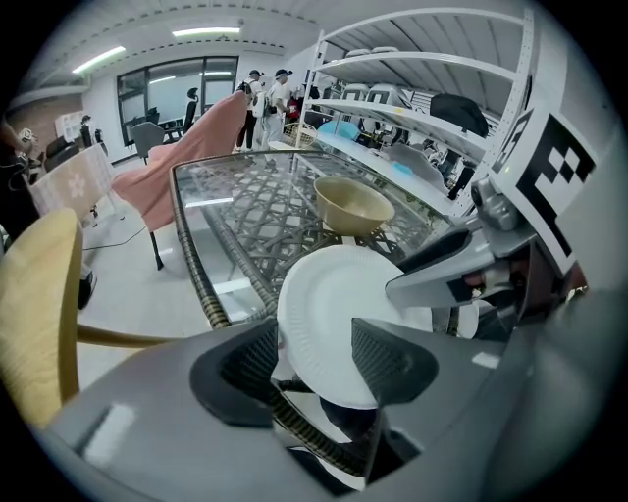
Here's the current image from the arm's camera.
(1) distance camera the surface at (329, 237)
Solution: ~21.1 cm
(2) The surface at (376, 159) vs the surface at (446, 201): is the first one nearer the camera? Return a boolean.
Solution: False
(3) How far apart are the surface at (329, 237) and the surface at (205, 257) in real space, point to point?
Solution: ~15.8 cm
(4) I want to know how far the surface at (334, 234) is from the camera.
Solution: ~21.7 cm
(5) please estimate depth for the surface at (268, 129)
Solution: ~202.1 cm
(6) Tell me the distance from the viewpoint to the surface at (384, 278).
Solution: ~12.8 cm
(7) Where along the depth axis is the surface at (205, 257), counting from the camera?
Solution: ~13.8 cm
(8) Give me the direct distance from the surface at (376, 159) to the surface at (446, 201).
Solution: ~64.9 cm
